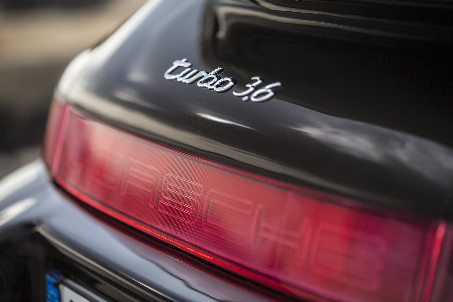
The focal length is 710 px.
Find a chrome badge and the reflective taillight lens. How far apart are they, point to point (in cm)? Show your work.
Chrome badge: pixel (220, 81), depth: about 112.4 cm
Reflective taillight lens: pixel (245, 216), depth: about 106.5 cm
Offset in the image plane: about 21.0 cm
Depth offset = 112.4 - 106.5 = 5.9 cm
Total distance = sqrt(offset in the image plane^2 + depth offset^2) = sqrt(21.0^2 + 5.9^2) = 21.8 cm
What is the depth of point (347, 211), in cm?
98.9
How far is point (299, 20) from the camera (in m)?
1.16
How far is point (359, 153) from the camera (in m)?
0.98
